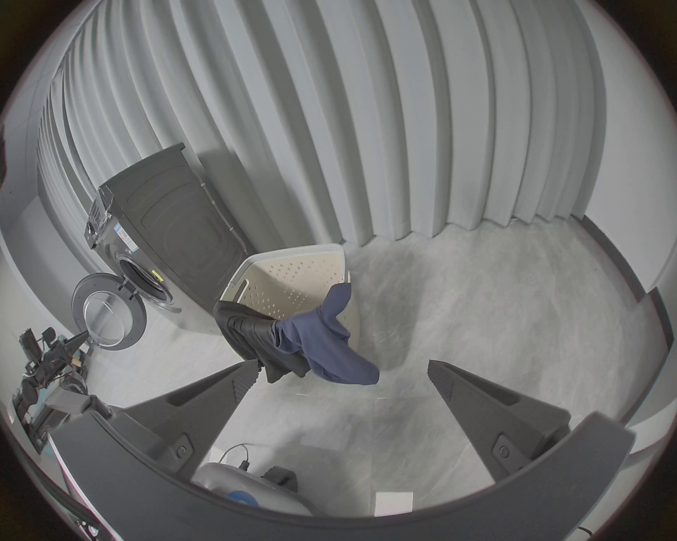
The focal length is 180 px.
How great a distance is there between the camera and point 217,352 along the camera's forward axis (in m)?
0.80

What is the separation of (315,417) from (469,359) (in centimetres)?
55.8

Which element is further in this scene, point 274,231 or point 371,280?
point 274,231

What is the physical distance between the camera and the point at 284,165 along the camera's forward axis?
2.596 ft

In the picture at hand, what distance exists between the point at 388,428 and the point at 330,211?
97.0cm

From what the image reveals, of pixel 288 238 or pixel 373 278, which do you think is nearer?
pixel 373 278

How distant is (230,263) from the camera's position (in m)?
0.81

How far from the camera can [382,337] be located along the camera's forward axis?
0.67 m

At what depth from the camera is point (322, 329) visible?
1.164ft

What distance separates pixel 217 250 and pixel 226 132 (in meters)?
0.55

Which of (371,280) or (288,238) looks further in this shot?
(288,238)

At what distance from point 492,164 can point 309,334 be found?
3.607 ft

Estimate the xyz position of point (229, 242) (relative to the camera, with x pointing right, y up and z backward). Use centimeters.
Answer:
(-53.7, 13.5, -80.8)

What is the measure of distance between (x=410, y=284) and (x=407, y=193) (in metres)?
0.45

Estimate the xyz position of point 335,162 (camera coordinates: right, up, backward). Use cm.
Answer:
(-1.7, 46.2, -72.1)

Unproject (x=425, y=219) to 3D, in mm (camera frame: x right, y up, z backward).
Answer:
(452, 264, -893)

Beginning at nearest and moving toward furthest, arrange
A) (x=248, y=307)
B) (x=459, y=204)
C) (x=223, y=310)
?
(x=223, y=310) → (x=248, y=307) → (x=459, y=204)

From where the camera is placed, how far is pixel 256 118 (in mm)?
638

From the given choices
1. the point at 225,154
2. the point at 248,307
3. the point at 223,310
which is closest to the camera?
the point at 223,310

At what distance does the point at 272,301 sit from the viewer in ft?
2.37

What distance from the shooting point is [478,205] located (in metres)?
0.78

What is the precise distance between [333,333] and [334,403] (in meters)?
0.36

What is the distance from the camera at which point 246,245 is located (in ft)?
3.22
